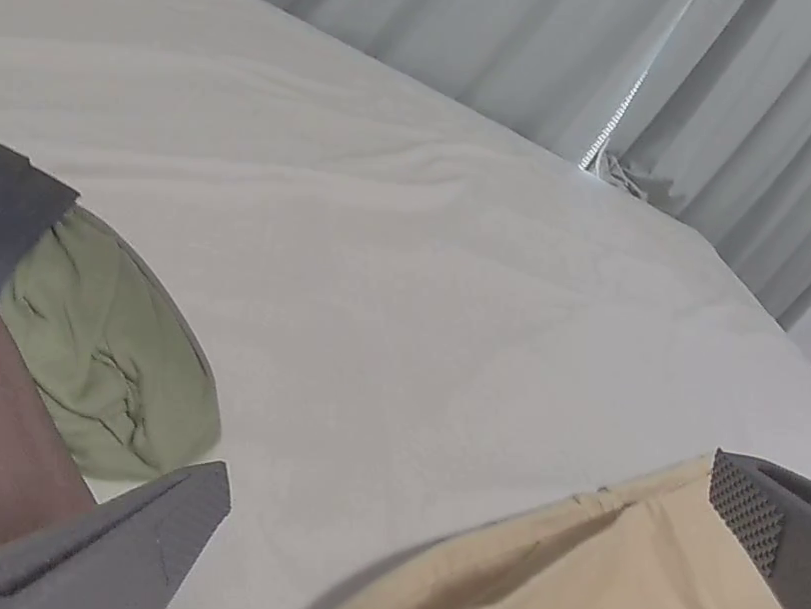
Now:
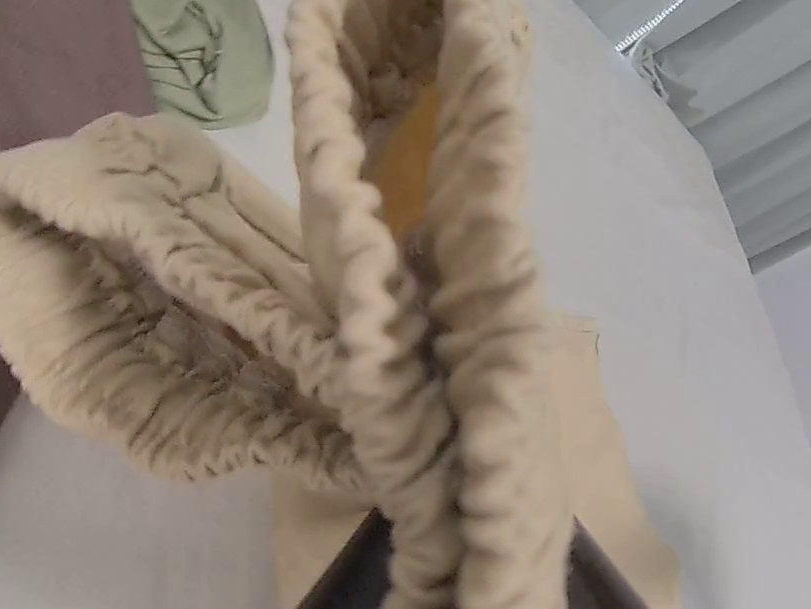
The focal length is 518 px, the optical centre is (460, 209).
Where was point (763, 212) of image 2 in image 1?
[778, 268]
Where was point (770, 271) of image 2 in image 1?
[804, 321]
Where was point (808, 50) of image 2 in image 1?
[763, 101]
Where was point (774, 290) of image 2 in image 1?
out of view
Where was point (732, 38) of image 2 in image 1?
[688, 118]
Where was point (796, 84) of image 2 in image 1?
[764, 136]
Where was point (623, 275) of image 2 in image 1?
[665, 429]
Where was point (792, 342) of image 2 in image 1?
out of view
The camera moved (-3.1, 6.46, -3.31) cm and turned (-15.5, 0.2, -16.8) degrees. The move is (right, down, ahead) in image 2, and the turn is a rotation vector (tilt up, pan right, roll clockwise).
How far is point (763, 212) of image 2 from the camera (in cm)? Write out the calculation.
Same point in image 1: (778, 268)
Lens distortion: too large to triangulate
Depth ≈ 182.1 cm
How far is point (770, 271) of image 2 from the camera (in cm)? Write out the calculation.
Same point in image 1: (804, 321)
Lens distortion: too large to triangulate
Depth ≈ 205.9 cm
